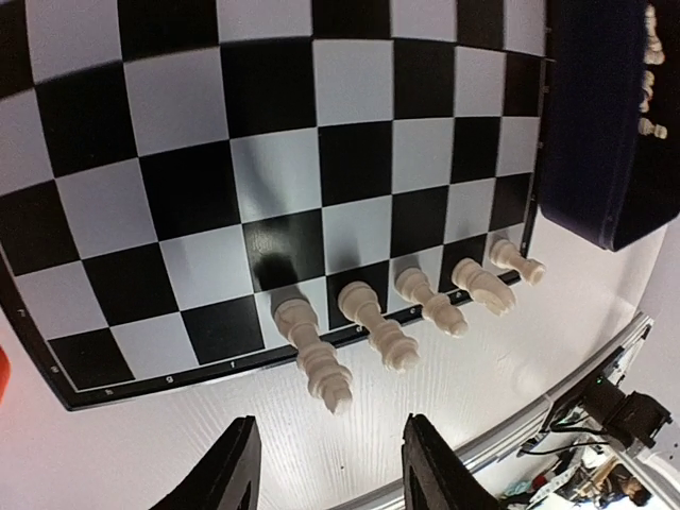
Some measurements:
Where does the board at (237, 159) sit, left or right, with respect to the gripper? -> Left
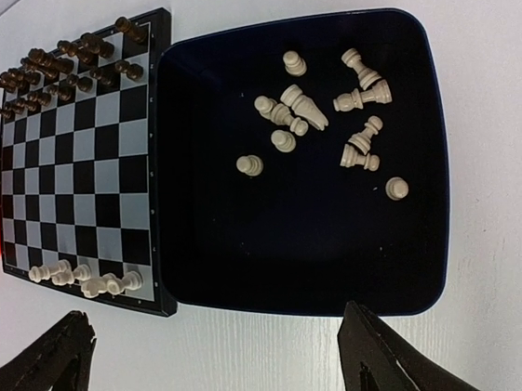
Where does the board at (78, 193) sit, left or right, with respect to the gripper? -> Left
